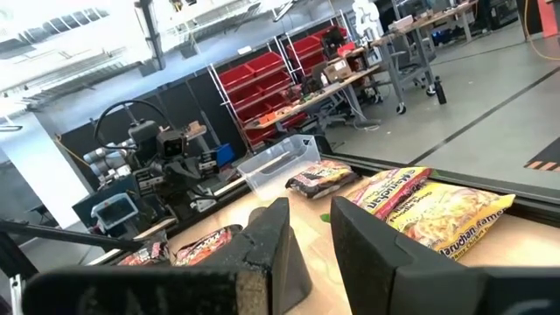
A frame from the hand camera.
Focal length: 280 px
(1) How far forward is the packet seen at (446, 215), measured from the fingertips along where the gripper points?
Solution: That'd be 17.3 centimeters.
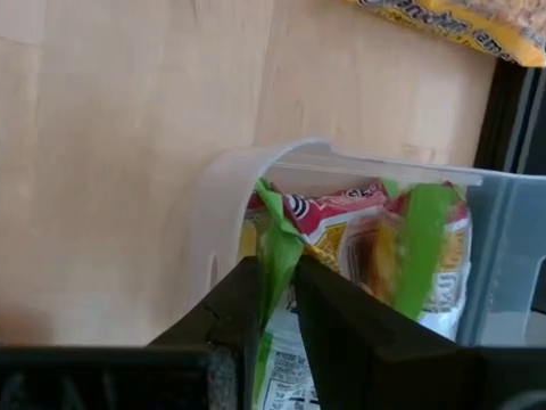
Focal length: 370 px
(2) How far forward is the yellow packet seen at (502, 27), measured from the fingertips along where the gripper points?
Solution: That'd be 11.2 centimeters.
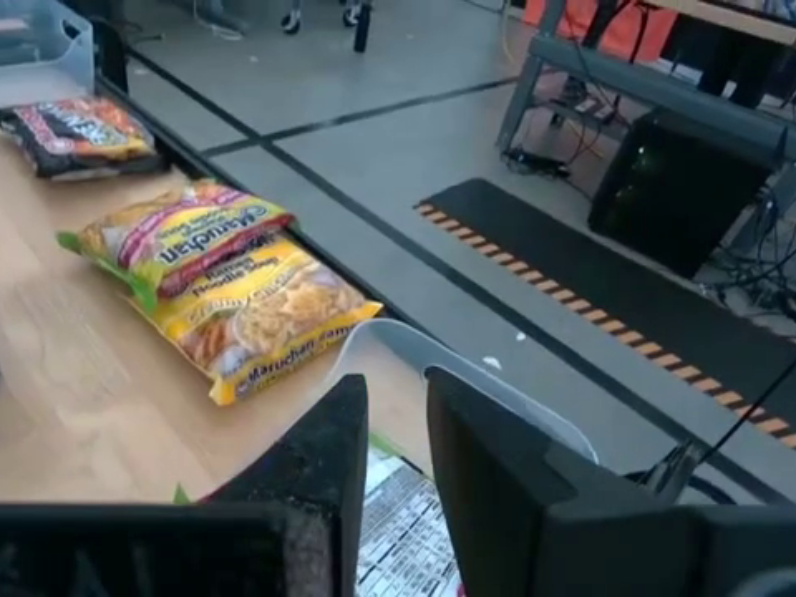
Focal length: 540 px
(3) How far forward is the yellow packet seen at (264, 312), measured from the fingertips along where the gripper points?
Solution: That'd be 22.8 centimeters.
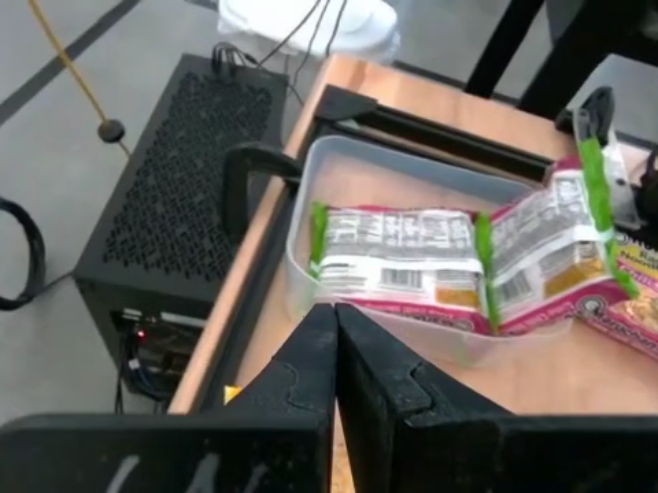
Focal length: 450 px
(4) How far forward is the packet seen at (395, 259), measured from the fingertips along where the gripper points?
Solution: That'd be 22.2 centimeters.
